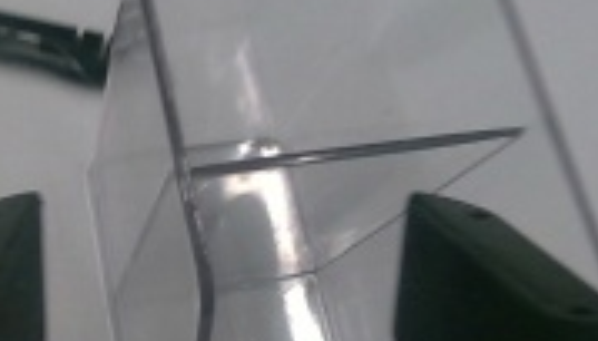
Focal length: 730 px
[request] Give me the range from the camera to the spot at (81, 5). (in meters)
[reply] 0.22 meters
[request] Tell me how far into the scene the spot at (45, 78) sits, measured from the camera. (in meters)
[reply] 0.20 meters
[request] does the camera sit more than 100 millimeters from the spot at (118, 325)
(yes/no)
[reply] Yes
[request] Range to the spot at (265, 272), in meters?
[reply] 0.21 meters
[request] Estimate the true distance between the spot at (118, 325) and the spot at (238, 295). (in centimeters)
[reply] 3 centimeters
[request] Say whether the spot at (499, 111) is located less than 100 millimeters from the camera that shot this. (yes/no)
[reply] No
